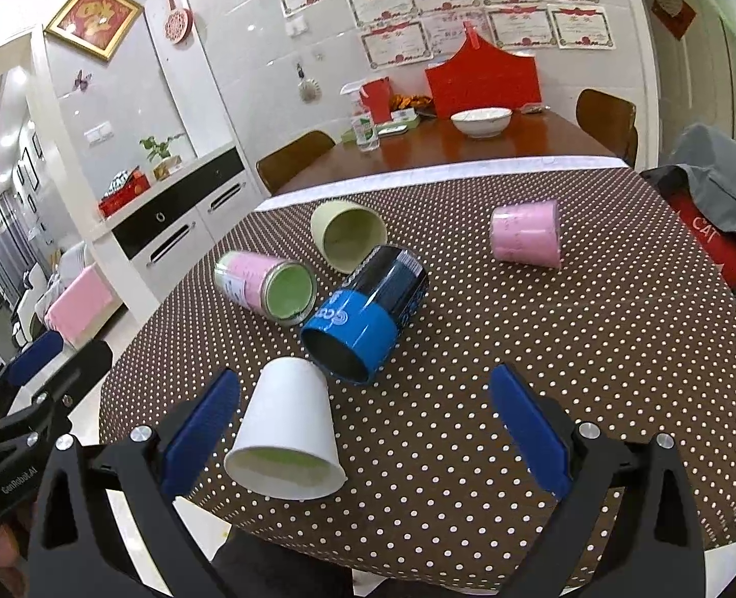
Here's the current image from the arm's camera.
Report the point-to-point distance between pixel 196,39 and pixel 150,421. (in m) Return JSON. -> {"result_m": 1.845}
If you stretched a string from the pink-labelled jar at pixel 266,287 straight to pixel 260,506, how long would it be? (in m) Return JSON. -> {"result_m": 0.204}
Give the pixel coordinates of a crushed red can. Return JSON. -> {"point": null}
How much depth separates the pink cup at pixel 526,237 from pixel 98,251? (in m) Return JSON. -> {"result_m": 0.784}
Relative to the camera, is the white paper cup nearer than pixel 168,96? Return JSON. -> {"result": true}
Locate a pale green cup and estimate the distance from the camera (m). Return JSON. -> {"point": [348, 234], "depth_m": 0.377}
